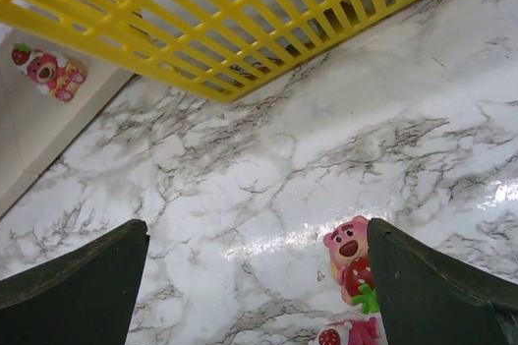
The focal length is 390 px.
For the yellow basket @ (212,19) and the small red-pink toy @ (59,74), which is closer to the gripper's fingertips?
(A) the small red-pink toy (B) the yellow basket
B

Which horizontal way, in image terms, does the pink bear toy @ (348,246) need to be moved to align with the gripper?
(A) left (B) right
A

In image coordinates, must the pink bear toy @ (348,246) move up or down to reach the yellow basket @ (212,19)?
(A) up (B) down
A

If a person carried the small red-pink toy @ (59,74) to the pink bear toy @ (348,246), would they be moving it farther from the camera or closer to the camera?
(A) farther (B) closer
B

